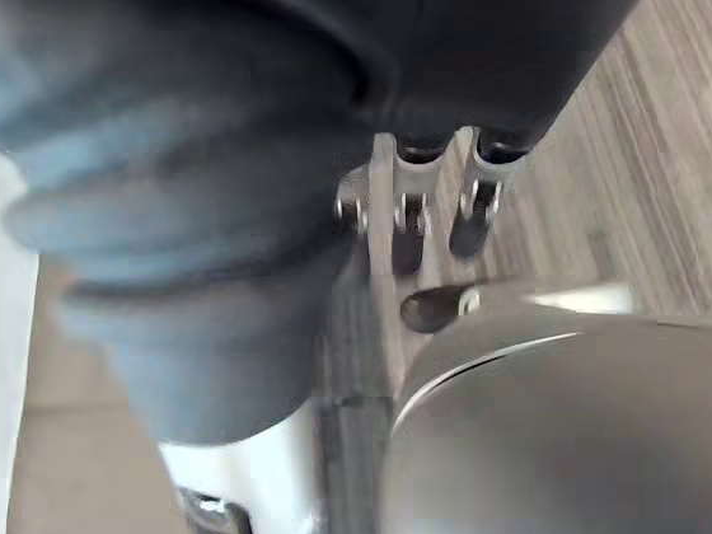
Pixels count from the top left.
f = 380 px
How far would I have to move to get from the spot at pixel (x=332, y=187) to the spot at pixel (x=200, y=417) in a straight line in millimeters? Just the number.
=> 47
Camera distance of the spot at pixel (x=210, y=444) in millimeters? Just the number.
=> 69
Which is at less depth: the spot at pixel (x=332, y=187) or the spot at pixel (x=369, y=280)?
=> spot at pixel (x=332, y=187)
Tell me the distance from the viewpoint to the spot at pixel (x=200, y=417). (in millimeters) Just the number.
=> 68
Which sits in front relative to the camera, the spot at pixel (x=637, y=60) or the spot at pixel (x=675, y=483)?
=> spot at pixel (x=675, y=483)
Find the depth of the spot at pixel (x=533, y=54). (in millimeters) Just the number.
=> 64
